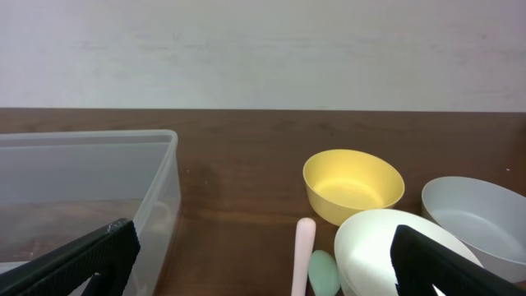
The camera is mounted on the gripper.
How would the fingertips need to move, in inches along the camera axes x right, y forward, z up, to reach the yellow cup? Give x, y, z.
(5.3, 11.2, -0.7)
